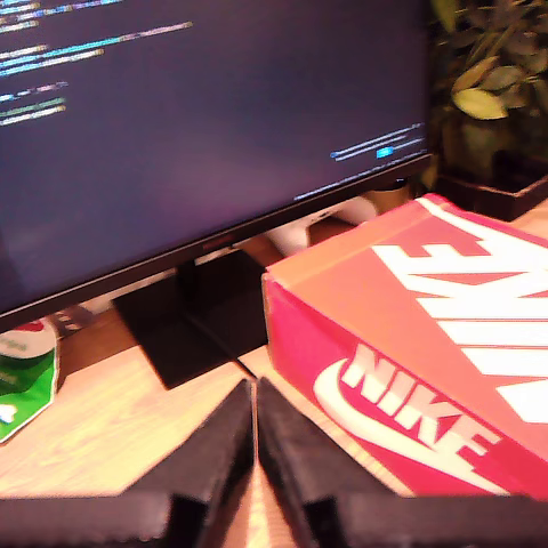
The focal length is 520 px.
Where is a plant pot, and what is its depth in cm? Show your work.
Location: (514, 200)
Opposite edges: (449, 170), (547, 196)
Size in pixels = √((547 - 449)² + (196 - 170)²) = 101 px
Actual size ≈ 13.6 cm
Distance from the camera = focal length · actual size / size in pixels = 520 · 13.6 / 101 = 70.0 cm
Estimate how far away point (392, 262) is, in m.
0.442
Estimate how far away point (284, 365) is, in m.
0.487
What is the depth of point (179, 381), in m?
0.507
